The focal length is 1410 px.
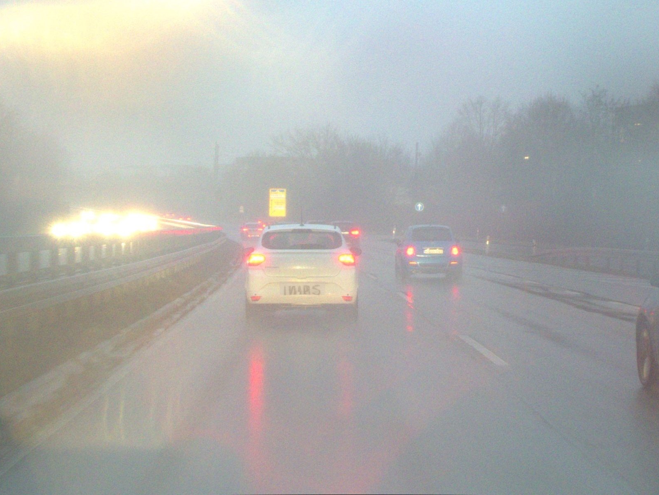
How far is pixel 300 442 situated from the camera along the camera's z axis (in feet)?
65.8

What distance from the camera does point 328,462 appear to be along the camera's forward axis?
20.2 metres

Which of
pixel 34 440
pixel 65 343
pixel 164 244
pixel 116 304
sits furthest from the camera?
pixel 164 244

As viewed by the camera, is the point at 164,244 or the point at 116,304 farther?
the point at 164,244

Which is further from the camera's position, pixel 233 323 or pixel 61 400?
pixel 233 323

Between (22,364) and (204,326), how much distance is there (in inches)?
243

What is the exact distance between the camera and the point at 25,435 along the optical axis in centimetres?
994

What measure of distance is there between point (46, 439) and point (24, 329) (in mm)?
6353

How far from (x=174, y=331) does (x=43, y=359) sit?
518 cm

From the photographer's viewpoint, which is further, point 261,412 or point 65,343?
point 261,412

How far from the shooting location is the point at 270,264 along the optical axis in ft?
66.5

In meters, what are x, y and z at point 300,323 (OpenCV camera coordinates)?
(-0.41, 1.08, 20.25)

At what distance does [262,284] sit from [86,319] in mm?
2572

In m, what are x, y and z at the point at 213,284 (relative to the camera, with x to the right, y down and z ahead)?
(-1.67, 0.52, 20.32)

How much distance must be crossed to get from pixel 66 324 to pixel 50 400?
7.00 meters

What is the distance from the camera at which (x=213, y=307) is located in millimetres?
20123

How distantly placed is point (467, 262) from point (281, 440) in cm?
1688

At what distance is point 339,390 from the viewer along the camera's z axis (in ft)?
66.5

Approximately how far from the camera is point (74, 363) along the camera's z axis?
577 inches

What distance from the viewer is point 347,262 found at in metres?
20.3

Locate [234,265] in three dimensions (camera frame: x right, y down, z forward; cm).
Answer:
(-136, 26, 2031)

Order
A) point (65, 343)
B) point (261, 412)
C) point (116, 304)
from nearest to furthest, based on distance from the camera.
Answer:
1. point (65, 343)
2. point (261, 412)
3. point (116, 304)

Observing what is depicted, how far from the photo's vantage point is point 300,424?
66.3ft
